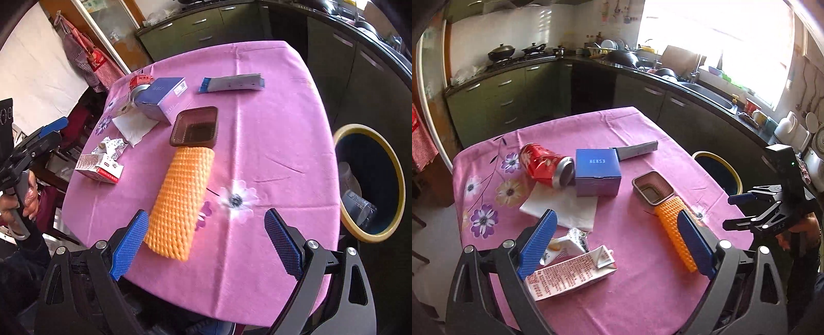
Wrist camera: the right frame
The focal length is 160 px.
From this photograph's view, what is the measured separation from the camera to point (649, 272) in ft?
0.66

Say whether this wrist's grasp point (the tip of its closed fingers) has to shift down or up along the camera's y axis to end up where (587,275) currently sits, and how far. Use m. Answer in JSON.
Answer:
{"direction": "down", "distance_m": 0.087}

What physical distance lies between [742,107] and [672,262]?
46.95 inches

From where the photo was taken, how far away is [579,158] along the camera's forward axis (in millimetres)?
278

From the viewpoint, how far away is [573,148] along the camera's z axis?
379 mm

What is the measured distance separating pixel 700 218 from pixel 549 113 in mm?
1875

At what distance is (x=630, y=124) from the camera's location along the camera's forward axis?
49.0 centimetres

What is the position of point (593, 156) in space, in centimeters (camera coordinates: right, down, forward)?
(-4.2, -2.1, 28.5)

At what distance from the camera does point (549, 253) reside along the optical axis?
172 millimetres

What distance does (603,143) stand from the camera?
40.8 centimetres

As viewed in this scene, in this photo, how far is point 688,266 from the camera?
200 mm

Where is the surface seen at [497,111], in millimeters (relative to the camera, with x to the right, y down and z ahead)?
(-1197, -575, 1183)

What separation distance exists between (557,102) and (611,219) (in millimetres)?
1795

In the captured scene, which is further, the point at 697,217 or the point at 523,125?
the point at 523,125

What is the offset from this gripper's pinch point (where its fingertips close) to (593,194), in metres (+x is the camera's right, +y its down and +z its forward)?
(-0.042, 0.012, 0.151)

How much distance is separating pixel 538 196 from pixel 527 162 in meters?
0.06

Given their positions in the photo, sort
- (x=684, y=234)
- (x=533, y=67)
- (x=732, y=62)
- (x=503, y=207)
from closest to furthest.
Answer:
(x=684, y=234)
(x=503, y=207)
(x=732, y=62)
(x=533, y=67)

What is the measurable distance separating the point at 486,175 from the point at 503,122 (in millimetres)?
1446

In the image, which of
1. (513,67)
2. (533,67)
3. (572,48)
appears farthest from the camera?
(572,48)

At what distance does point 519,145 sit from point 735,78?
144.0 cm

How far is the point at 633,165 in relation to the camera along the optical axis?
1.199 feet

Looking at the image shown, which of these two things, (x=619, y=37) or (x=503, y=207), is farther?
(x=619, y=37)

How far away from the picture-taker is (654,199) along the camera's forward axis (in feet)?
1.00

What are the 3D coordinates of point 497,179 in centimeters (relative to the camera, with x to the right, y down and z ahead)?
(-26.1, 2.5, 27.4)

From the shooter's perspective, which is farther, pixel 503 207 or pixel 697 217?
pixel 697 217

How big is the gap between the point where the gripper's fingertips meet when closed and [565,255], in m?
0.12

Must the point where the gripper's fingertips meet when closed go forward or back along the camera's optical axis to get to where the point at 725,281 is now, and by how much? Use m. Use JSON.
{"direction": "back", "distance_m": 0.088}
